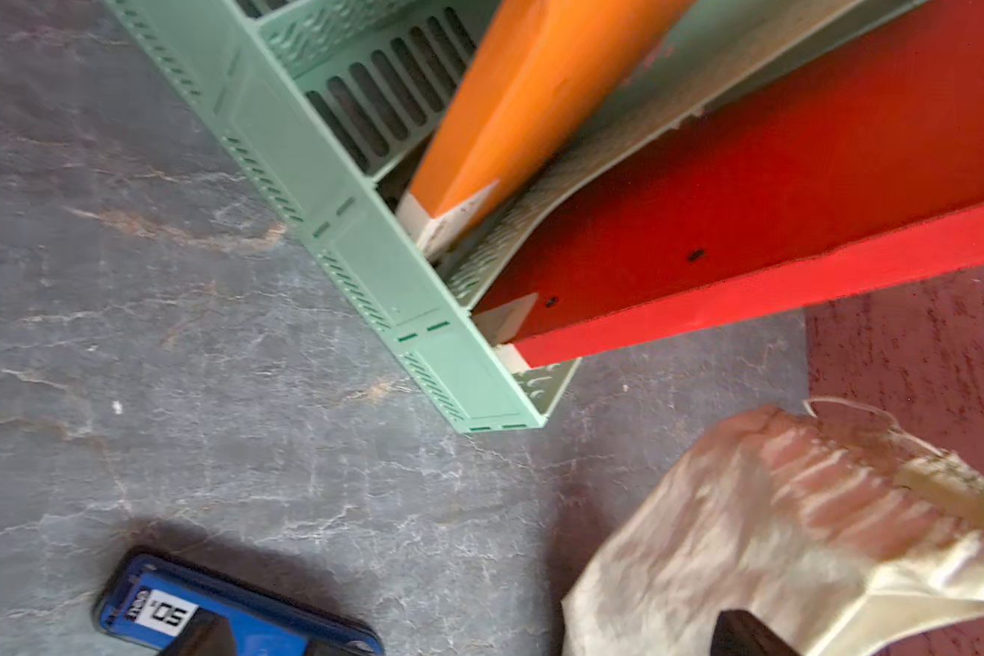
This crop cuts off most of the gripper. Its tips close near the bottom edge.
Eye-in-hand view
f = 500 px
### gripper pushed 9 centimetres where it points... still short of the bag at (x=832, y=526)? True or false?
true

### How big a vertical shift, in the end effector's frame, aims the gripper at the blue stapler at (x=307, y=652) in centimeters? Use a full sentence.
The TCP, moving up or down in the tool frame to center on the blue stapler, needs to go 13.9 centimetres down.

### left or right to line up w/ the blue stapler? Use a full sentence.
To grasp the blue stapler, the jaws have to slide left.

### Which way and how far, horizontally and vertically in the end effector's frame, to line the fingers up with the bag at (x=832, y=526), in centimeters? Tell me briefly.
Move the gripper 18.1 centimetres right and 9.8 centimetres down.

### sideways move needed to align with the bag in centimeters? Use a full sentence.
The arm's lateral step to align the jaws with the bag is 18.1 centimetres right.

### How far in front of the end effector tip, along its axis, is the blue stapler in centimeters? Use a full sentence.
Along the gripper's pointing direction, the blue stapler lies ahead of the fingertips by 9.1 centimetres.

